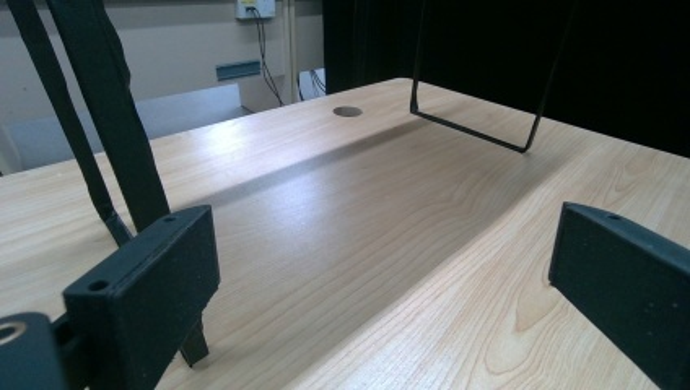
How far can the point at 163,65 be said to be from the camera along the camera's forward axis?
1.515m

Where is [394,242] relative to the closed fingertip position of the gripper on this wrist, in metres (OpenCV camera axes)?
(0.045, 0.045, 0.279)

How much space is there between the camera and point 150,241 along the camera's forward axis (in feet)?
0.234

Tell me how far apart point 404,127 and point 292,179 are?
0.294m

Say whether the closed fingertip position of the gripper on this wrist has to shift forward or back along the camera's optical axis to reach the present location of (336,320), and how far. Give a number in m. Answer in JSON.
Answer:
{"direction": "forward", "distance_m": 0.188}

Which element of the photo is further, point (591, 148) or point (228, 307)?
point (591, 148)

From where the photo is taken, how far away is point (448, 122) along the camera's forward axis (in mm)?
719

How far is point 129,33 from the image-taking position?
137.4 centimetres

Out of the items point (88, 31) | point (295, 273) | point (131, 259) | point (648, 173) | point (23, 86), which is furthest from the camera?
point (23, 86)

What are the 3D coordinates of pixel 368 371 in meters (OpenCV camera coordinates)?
(0.018, 0.132, 0.264)

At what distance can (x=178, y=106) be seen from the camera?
2.329 m

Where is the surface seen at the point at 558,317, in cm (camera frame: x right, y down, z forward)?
(19.0, 10.9, 31.1)

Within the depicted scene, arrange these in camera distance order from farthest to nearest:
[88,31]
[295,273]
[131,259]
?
[295,273] > [88,31] > [131,259]

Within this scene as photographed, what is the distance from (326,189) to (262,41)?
1.558 m

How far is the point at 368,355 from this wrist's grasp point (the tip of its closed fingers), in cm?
20.0

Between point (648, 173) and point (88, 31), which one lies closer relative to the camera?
point (88, 31)

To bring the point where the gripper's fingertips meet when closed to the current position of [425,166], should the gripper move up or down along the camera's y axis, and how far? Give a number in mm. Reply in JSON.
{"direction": "up", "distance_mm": 53}

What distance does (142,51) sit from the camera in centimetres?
143.4

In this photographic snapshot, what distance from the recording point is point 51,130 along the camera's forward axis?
1.748m

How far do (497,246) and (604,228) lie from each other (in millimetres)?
337

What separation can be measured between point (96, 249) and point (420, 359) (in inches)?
13.31

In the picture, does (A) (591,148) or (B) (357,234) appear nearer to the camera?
(B) (357,234)

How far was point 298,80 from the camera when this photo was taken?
200.4 centimetres

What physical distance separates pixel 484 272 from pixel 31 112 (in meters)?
1.619

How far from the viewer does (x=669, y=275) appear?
0.066 meters

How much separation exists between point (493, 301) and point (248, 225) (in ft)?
0.893

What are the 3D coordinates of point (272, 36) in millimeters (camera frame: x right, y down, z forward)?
(-370, -813, 1801)
